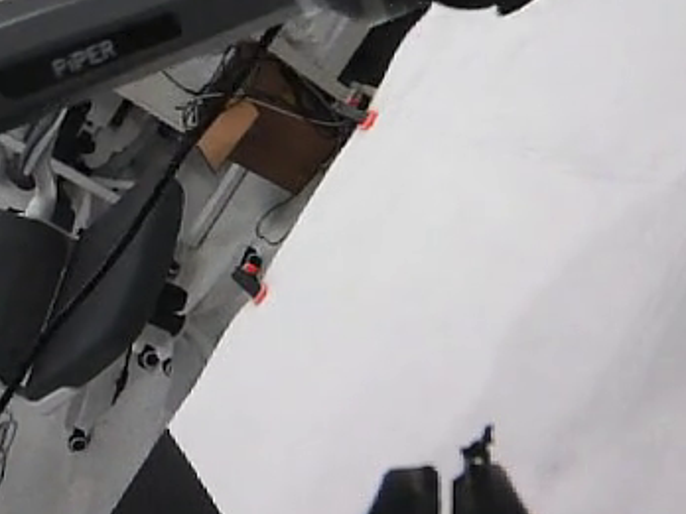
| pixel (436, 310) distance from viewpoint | 0.599 metres |
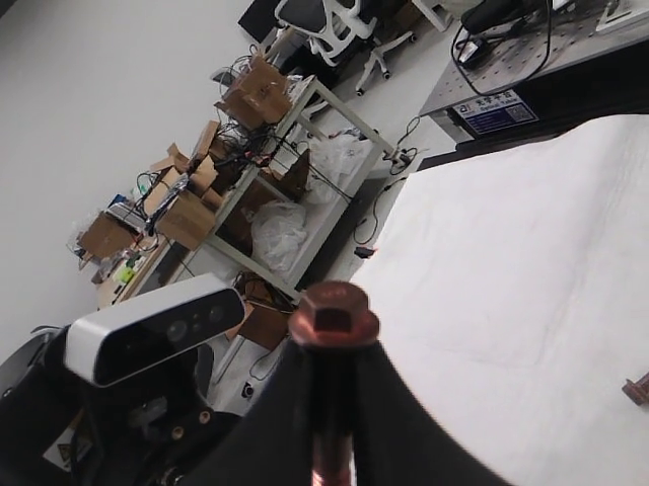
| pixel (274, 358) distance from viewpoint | 2.615 metres |
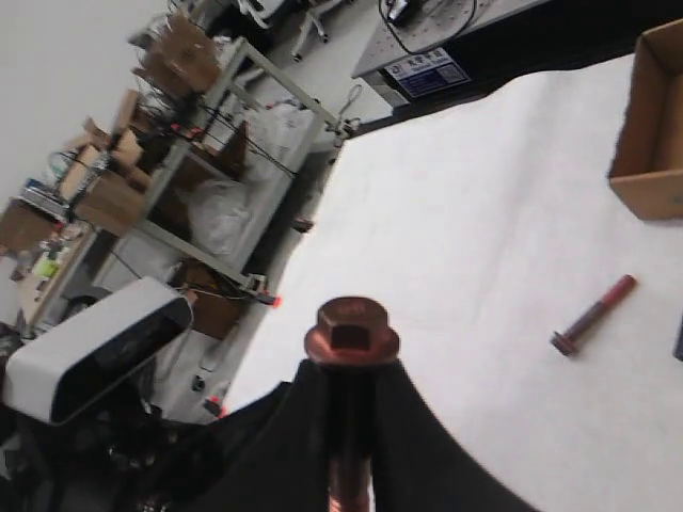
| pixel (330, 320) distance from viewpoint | 0.105 metres |
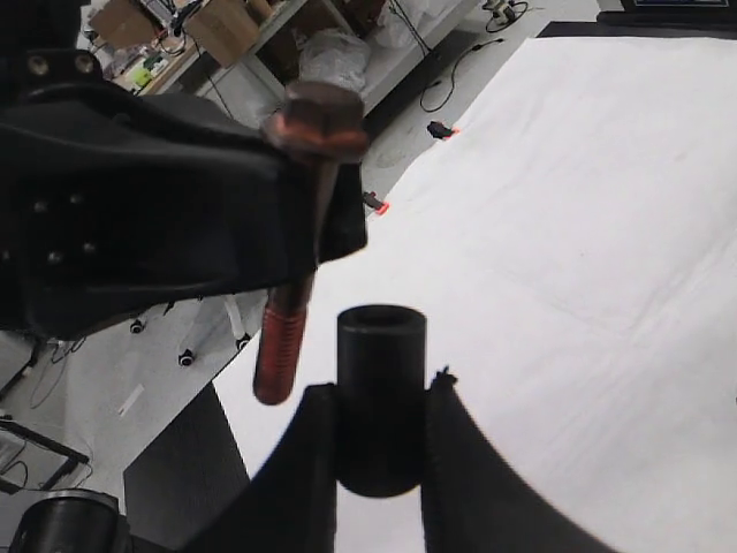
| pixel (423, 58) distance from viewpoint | 2.638 metres |
